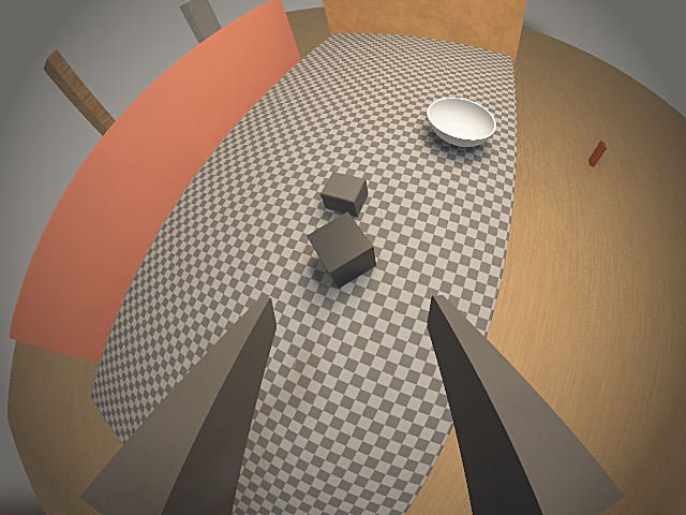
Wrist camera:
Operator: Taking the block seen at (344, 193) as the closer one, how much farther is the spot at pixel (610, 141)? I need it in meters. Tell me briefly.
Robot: Depth difference is 0.937 metres.
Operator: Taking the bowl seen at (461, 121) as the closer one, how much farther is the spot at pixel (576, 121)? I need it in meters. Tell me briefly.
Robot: Depth difference is 0.995 metres.
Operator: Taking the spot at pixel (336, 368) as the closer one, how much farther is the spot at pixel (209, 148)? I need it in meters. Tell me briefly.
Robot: Depth difference is 0.372 metres.
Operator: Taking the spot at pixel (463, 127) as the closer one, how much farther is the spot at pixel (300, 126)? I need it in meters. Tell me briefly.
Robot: Depth difference is 0.071 metres.
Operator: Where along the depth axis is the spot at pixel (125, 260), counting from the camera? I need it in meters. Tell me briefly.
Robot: Roughly 0.517 metres from the viewpoint.
